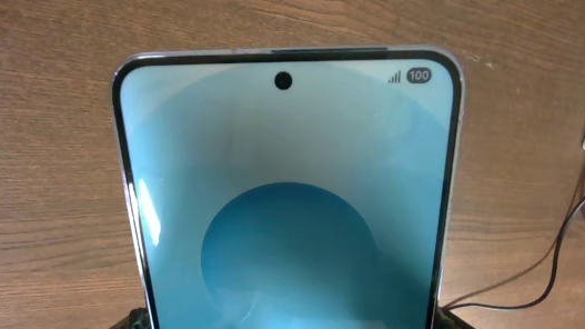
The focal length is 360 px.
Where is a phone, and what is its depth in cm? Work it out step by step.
Pixel: (288, 143)
Endpoints: (131, 223), (445, 223)
Span in pixels = 445 - 131 = 314 px
Physical span: about 7.1 cm
Distance = focal length * physical span / span in pixels = 360 * 7.1 / 314 = 8.1 cm
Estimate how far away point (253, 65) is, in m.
0.071
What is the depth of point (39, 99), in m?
0.192
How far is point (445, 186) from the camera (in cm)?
7.8
